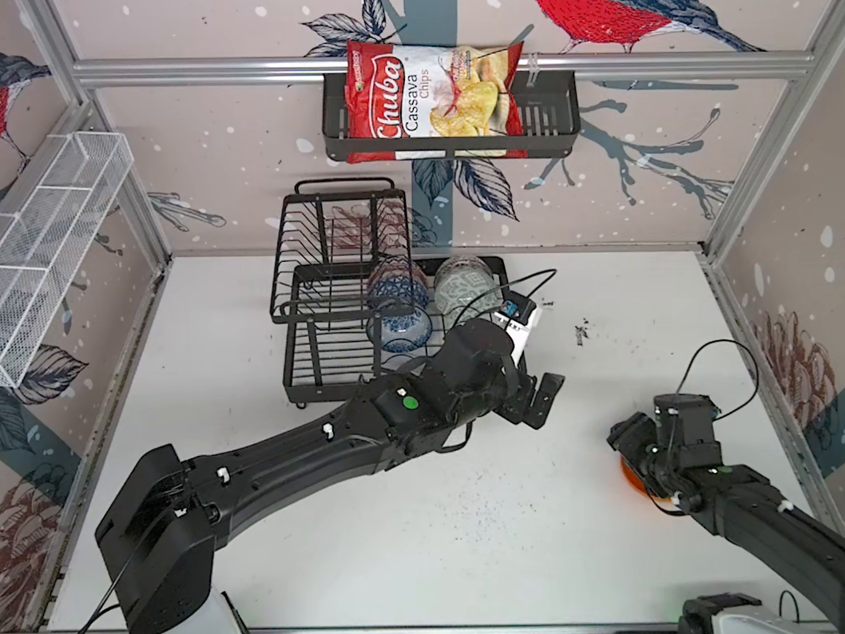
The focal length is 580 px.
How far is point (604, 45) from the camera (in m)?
0.970
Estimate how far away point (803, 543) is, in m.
0.517
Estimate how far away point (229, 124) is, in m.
1.077
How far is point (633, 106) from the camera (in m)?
1.054
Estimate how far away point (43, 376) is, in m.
0.902
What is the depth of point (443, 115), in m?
0.913
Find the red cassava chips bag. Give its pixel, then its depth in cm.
(394, 90), 90.8 cm
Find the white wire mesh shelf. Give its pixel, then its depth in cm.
(1, 318), 73.0 cm
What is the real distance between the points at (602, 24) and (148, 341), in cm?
98.4
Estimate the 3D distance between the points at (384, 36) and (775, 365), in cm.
93.0
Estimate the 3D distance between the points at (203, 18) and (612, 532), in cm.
102.3
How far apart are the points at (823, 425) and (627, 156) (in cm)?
58.3
